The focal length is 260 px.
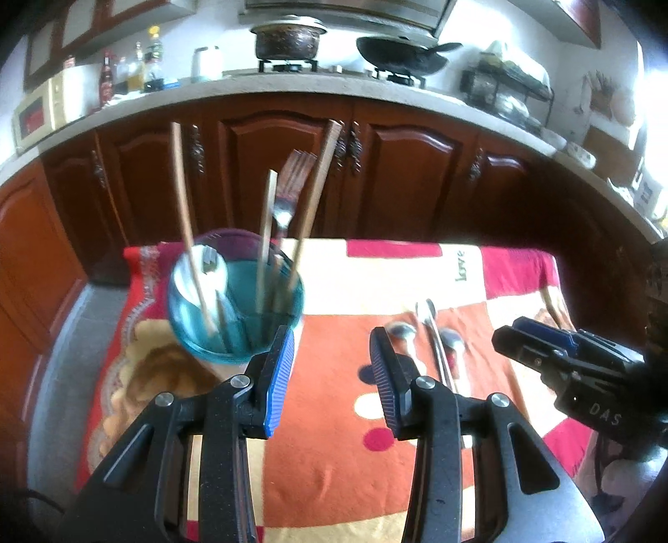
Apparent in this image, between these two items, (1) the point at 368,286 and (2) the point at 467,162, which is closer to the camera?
(1) the point at 368,286

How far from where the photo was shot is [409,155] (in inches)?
26.21

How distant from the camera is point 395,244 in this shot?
38.7 centimetres

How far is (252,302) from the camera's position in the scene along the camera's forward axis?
25.2 centimetres

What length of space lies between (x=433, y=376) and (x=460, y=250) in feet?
0.726

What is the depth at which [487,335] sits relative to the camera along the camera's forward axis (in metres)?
0.340

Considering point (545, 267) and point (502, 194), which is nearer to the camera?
point (545, 267)

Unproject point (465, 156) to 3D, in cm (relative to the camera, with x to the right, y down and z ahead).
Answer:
(42.2, -36.5, 66.4)

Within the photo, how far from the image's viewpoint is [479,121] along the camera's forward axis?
0.562 metres

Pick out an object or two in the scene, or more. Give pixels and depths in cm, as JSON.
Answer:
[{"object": "cabinets", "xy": [418, 176], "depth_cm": 71.3}, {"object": "chopsticks", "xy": [186, 222], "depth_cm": 18.2}, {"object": "holder", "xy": [234, 301], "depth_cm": 24.9}, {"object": "cloth", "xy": [334, 480], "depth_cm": 19.4}]

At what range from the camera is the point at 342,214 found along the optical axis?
79.4 cm

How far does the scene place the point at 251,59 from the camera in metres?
0.801

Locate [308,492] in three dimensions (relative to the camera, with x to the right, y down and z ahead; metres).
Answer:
(-0.021, 0.212, 0.182)

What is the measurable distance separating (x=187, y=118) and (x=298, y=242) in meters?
0.624

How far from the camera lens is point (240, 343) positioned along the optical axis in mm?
223

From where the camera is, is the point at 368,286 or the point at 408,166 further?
the point at 408,166

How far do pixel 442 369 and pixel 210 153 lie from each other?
0.730 m

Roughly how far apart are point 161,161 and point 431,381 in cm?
82.5
